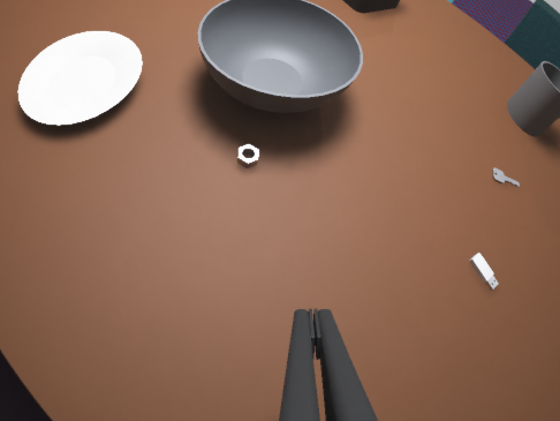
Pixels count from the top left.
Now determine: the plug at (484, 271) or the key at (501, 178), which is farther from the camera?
key

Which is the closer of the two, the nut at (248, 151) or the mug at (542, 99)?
nut

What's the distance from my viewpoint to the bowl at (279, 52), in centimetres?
42

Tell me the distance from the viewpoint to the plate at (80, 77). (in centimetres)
35

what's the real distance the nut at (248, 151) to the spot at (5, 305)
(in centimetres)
27

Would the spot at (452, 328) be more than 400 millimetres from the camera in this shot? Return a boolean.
false

